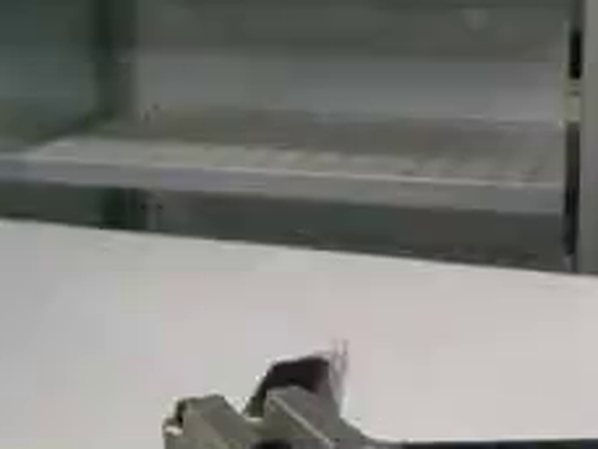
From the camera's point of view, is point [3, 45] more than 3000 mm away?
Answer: No
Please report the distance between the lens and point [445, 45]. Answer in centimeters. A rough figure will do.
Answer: 148 cm
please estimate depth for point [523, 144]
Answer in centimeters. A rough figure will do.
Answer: 131 cm
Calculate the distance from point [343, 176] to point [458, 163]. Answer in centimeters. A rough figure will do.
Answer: 17 cm
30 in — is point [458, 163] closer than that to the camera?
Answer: No
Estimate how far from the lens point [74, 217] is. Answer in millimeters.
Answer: 1716 mm
